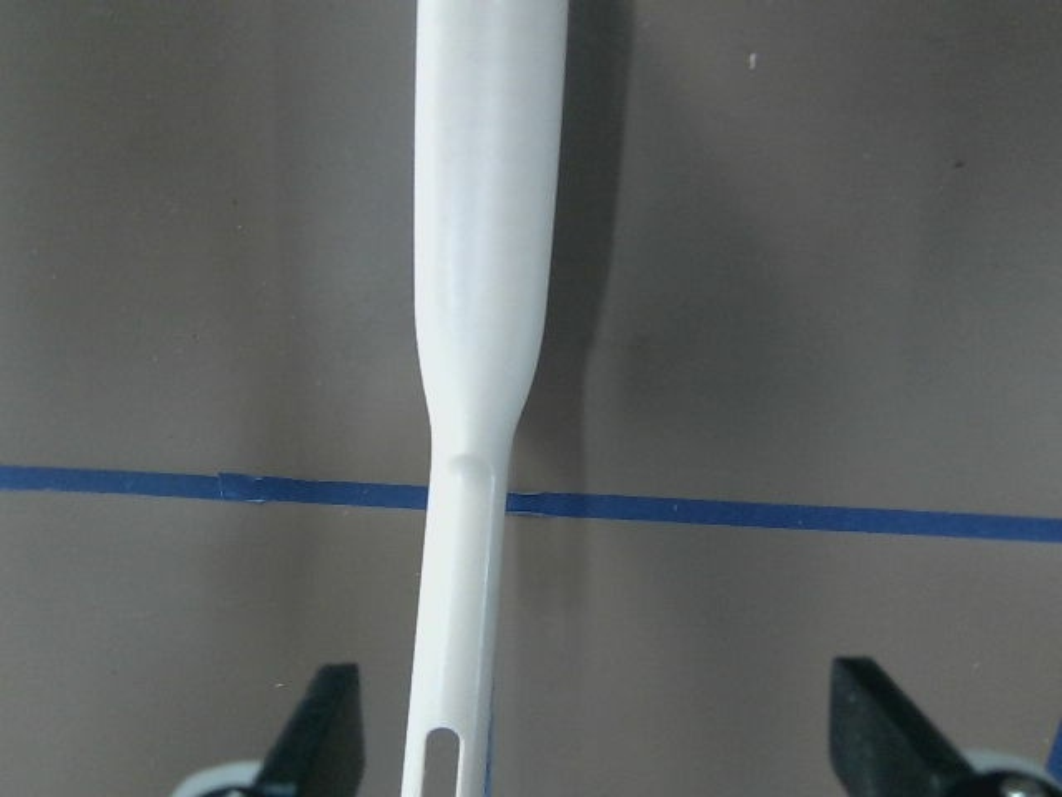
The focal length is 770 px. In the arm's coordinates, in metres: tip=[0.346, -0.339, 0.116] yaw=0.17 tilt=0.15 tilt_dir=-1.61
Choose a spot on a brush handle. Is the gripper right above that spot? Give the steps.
Brush handle: pixel (488, 53)
Going straight down, the gripper lands at: (578, 473)
Gap right in the image ~ -0.024 m
Gap up in the image ~ 0.134 m
Image right, in the arm's axes = (cos(yaw), sin(yaw)) = (cos(0.17), sin(0.17)) = (0.986, 0.169)
Image up, in the arm's axes = (-sin(yaw), cos(yaw)) = (-0.169, 0.986)
Move = gap right * image right + gap up * image up = -0.024 * (0.986, 0.169) + 0.134 * (-0.169, 0.986) = (-0.046, 0.128) m
Target = tip + move = (0.346, -0.339) + (-0.046, 0.128) = (0.300, -0.211) m
Distance to move = sqrt((-0.046)**2 + 0.128**2) = 0.136 m
Lined up (within 0.02 m)? 0.136 >= 0.02, so no
